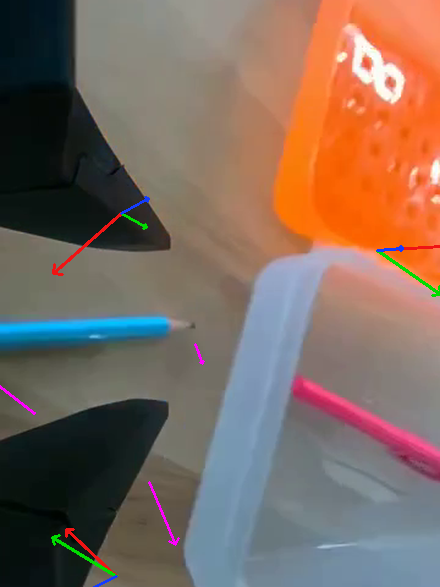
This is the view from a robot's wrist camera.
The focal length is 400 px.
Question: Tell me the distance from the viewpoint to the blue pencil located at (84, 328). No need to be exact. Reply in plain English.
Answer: Approximately 130 mm.

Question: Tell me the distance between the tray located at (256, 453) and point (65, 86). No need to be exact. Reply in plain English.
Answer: They're about 121 mm apart.

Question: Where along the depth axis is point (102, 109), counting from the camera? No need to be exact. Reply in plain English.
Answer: The camera is 129 mm from point (102, 109).

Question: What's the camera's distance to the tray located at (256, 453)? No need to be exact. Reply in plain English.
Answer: Estimated at 130 mm.

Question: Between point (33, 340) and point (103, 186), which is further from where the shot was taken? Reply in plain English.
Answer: Point (33, 340), I'd say.

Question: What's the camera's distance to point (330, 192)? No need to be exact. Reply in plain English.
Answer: Looks like 174 mm.

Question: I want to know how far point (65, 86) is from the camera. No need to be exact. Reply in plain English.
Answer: Somewhere near 36 mm.

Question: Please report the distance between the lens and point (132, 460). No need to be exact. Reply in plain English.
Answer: It's roughly 81 mm from the lens.

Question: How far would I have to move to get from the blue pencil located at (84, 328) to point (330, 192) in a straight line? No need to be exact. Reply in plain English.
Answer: Approximately 117 mm.

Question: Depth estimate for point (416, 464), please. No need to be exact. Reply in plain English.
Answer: About 215 mm from the camera.

